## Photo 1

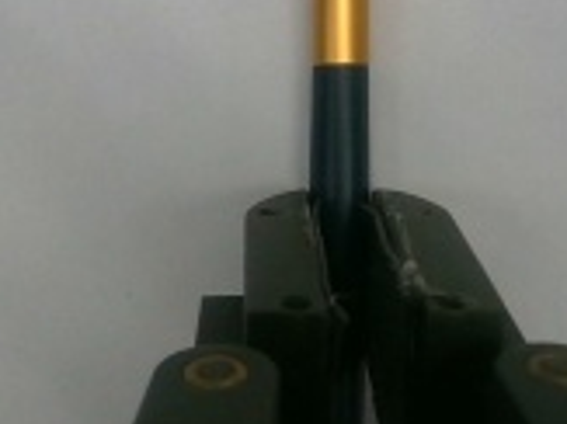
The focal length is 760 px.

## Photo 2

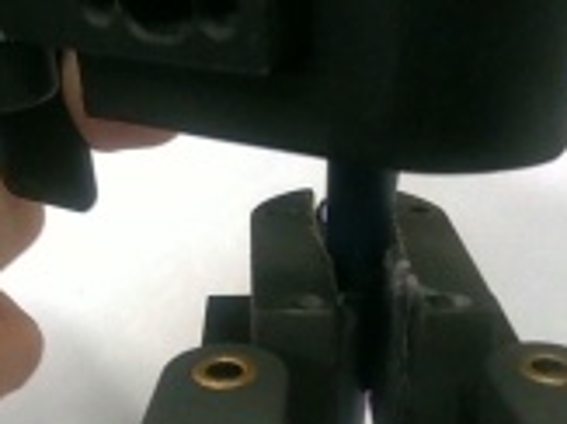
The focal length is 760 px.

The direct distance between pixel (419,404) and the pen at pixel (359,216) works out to 2.6 centimeters.
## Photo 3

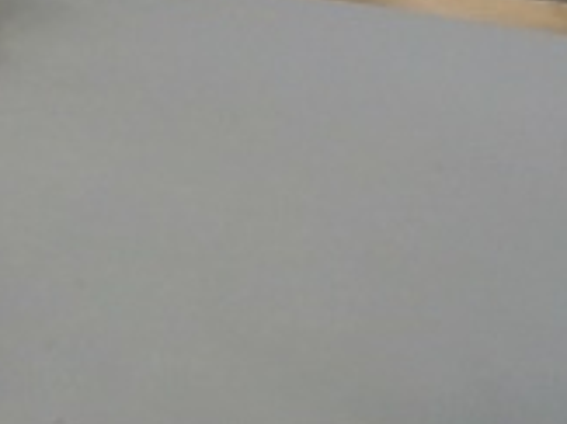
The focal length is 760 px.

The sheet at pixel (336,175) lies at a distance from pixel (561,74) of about 13.0 centimeters.
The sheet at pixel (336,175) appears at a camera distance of 29.3 centimeters.
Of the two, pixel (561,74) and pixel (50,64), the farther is pixel (50,64).
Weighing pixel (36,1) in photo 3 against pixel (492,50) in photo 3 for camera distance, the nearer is pixel (492,50) in photo 3.
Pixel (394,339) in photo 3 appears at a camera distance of 21.6 centimeters.
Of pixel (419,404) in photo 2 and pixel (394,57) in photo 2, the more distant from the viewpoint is pixel (419,404) in photo 2.
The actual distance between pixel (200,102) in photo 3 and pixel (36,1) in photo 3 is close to 20.1 centimeters.
